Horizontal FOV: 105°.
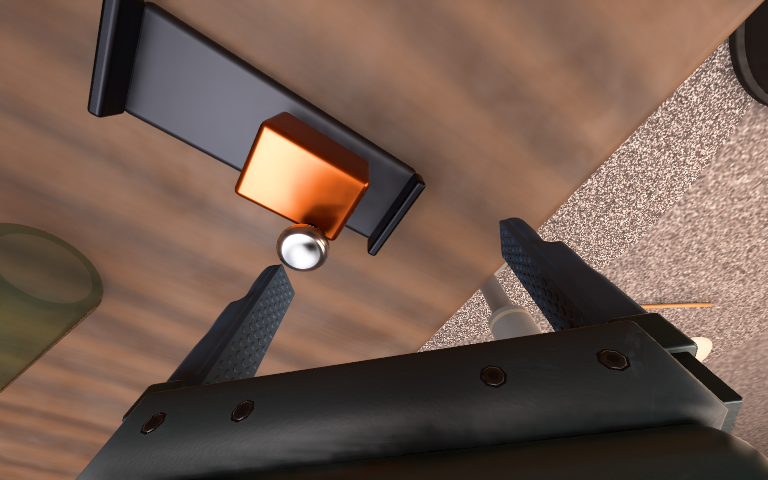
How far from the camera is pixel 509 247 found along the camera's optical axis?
13.2 cm

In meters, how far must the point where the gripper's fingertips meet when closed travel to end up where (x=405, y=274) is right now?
0.06

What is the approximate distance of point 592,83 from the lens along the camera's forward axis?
15.3 cm

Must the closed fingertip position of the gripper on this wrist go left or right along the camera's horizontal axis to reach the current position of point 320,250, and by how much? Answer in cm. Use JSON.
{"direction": "left", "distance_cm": 3.0}

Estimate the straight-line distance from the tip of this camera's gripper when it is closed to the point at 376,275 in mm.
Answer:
59

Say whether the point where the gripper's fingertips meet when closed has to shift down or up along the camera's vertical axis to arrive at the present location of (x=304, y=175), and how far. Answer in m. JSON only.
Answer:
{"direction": "up", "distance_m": 0.037}

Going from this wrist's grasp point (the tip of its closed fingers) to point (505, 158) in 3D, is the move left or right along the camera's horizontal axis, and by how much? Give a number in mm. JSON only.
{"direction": "right", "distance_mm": 67}

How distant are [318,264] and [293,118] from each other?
0.230ft

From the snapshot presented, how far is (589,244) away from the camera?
123.1 centimetres

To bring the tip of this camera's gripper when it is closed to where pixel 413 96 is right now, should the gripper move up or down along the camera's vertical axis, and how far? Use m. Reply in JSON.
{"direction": "up", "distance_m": 0.084}

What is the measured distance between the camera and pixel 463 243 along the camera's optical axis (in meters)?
0.20

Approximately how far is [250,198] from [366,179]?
5.1 centimetres

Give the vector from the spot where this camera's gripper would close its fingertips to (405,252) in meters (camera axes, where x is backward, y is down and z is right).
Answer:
(-0.047, -0.002, 0.011)

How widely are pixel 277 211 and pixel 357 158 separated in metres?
0.05

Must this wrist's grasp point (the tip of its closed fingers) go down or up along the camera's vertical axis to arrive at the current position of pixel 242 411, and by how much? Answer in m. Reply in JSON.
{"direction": "down", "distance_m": 0.025}

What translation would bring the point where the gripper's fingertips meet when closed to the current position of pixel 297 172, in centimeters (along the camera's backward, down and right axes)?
(2.8, -3.8, -3.9)

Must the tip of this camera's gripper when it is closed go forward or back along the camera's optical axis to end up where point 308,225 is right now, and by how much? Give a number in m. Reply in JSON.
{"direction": "back", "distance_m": 0.030}

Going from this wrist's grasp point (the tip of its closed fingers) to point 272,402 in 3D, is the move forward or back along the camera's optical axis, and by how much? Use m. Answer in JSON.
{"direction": "back", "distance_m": 0.092}

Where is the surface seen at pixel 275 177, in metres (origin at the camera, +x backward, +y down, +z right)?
(-0.125, -0.026, -0.046)

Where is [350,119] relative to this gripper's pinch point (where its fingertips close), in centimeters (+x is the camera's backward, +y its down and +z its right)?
(-0.4, -7.4, -2.1)
